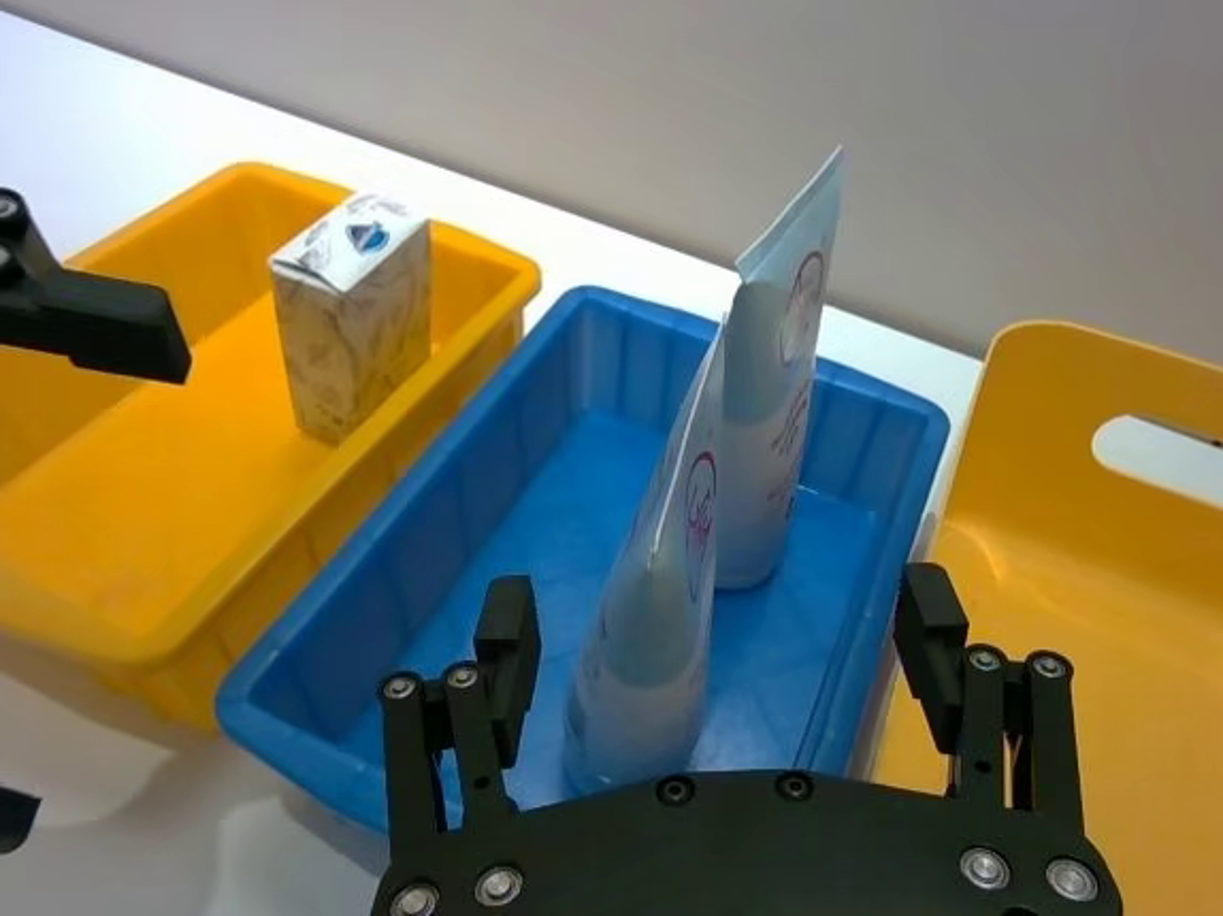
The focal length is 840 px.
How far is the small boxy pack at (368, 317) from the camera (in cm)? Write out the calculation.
Physical size: about 6.4 cm
Opposite edges: (278, 322), (429, 314)
Size in the image = sqrt((429 - 278)^2 + (322 - 314)^2) = 151 px
Depth = focal length * physical size / size in the image = 840 * 6.4 / 151 = 35.6 cm
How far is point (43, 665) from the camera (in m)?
0.314
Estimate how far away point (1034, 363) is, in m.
0.329
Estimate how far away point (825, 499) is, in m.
0.402
